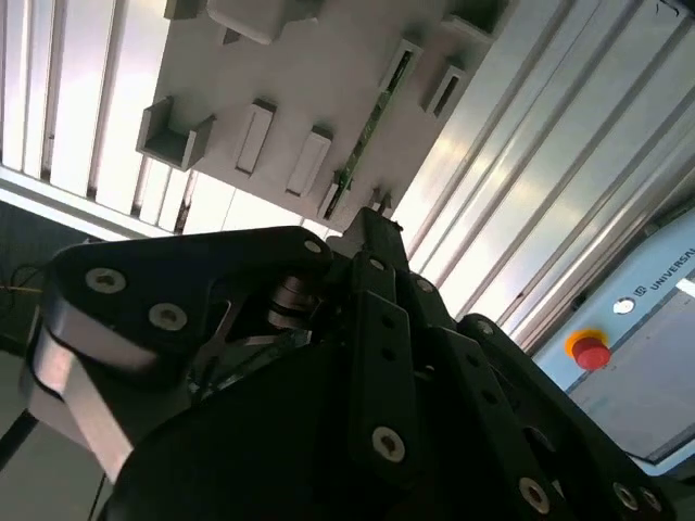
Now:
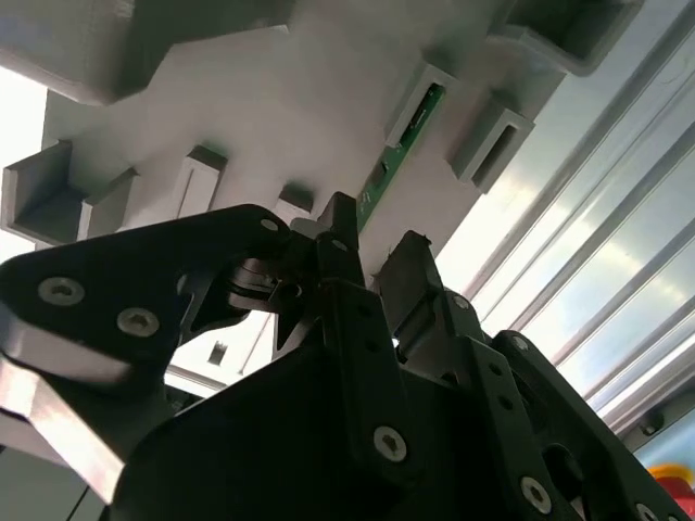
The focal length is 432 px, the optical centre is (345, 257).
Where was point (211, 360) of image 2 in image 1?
hidden
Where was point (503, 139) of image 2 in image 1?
[451, 85]
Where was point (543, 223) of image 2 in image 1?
[488, 148]
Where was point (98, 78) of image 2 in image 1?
[267, 34]
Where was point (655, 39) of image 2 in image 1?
[546, 22]
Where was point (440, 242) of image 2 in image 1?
[418, 163]
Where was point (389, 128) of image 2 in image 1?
[380, 81]
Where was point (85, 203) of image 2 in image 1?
[192, 131]
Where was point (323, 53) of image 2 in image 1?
[338, 35]
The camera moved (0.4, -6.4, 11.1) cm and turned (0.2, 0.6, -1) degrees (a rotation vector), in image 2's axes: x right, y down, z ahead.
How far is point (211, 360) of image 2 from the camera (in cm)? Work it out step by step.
Match in image 1: hidden, so can't triangulate
Depth ~ 29.6 cm
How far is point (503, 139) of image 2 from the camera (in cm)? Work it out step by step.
Match in image 1: (451, 85)
Lens distortion: small
With the camera's turn undone = (451, 85) rotated by (-0.2, -0.6, 1) degrees = (449, 89)
Disparity in x = 449 - 503 = -54 px
Pixels from centre = 449 - 345 = 104 px
Depth = (focal length * move right - pixels from centre * move ahead) / disparity = (432 * 0.4 - 104 * 11.1) / (-54) = (172.8 - 1154.4) / (-54) = -981.6 / (-54) = 18.2 cm
